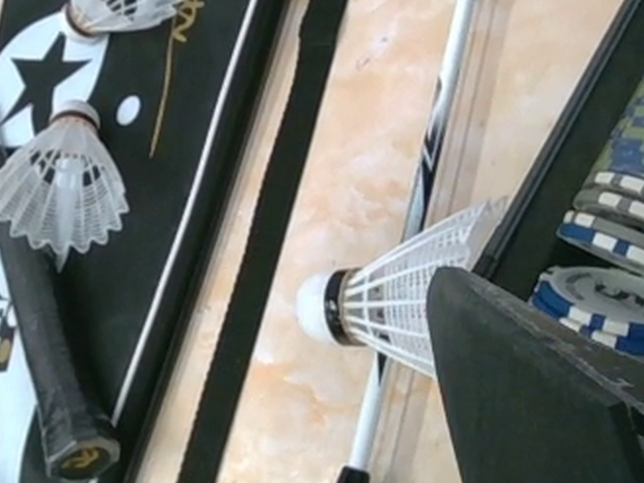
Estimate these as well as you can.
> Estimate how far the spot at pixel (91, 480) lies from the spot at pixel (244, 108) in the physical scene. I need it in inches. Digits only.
6.9
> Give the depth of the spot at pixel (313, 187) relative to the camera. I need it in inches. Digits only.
14.4
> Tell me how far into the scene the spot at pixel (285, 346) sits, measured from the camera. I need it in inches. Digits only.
13.6
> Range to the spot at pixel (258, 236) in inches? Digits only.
14.6
